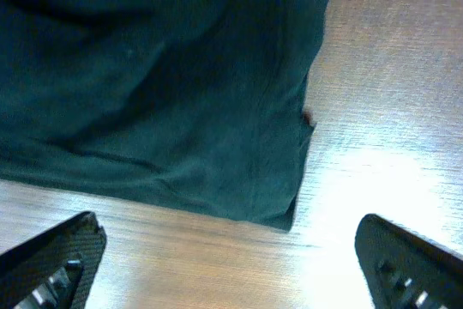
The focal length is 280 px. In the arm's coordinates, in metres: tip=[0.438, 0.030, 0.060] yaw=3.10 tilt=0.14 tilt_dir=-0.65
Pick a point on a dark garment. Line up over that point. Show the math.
Dark garment: at (131, 97)
Going straight down, the gripper lands at: (243, 174)
Offset right in the image: about -0.062 m
Offset up in the image: about 0.042 m
Image right, in the arm's axes = (cos(yaw), sin(yaw)) = (cos(3.10), sin(3.10)) = (-0.999, 0.042)
Image up, in the arm's axes = (-sin(yaw), cos(yaw)) = (-0.042, -0.999)
Move = offset right * image right + offset up * image up = -0.062 * (-0.999, 0.042) + 0.042 * (-0.042, -0.999) = (0.060, -0.045) m
Target = tip + move = (0.438, 0.030) + (0.060, -0.045) = (0.498, -0.015) m
Distance to move = sqrt(0.060^2 + (-0.045)^2) = 0.075 m
Lined up already (within 0.02 m)? 0.075 >= 0.02, so no
